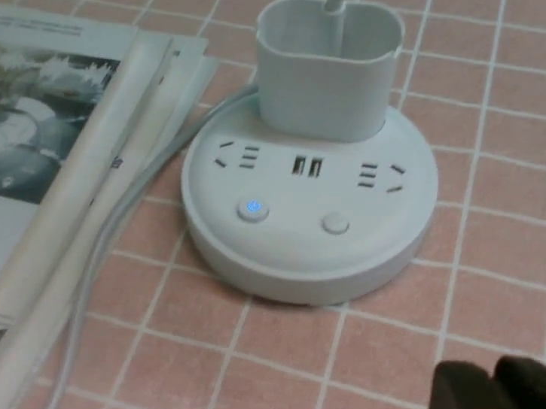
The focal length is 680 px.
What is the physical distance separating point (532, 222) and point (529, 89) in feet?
0.330

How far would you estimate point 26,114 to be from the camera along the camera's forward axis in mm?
373

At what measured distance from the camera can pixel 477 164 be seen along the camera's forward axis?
404mm

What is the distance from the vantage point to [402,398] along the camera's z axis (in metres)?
0.322

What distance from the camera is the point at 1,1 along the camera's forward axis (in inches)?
18.81

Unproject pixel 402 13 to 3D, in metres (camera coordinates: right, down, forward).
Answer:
(0.088, -0.131, 0.481)

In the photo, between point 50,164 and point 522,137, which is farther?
point 522,137

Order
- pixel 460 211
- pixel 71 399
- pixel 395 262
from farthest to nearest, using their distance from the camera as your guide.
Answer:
pixel 460 211, pixel 395 262, pixel 71 399

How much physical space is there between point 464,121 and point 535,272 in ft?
0.347

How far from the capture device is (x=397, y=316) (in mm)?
346

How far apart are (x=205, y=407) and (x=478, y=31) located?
30.8 centimetres

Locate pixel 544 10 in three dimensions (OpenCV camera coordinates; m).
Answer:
(0.181, -0.129, 0.480)

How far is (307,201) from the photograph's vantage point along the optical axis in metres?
0.351

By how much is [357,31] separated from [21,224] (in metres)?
0.196

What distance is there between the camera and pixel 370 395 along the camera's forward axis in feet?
1.057

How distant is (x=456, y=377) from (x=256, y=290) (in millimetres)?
235

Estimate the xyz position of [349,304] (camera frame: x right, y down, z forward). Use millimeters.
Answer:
(39, 51, 350)

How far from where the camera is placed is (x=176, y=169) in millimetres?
399

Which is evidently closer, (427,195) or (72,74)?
(427,195)

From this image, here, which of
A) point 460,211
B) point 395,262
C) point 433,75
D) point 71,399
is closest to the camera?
point 71,399

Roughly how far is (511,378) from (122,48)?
1.116 feet

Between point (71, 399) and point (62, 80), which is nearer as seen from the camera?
point (71, 399)

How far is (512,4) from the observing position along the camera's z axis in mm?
483
